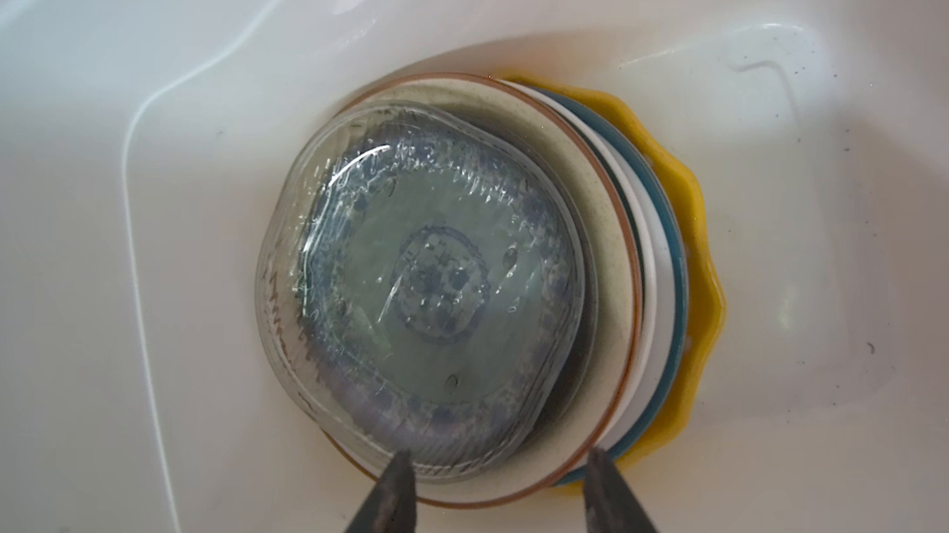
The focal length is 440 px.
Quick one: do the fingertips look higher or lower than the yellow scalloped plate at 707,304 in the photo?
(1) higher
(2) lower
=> (2)
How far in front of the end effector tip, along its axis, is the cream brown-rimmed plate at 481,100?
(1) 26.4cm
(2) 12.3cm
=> (2)
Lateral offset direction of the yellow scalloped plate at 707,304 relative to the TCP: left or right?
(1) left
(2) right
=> (2)
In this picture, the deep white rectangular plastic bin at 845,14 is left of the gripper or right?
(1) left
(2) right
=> (2)
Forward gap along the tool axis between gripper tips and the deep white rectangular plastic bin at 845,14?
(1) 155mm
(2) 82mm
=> (1)
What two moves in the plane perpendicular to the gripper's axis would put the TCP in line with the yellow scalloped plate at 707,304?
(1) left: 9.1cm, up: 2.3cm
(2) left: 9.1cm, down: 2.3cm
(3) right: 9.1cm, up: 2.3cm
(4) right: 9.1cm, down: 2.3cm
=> (4)
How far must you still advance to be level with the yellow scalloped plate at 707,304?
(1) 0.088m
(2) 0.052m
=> (1)
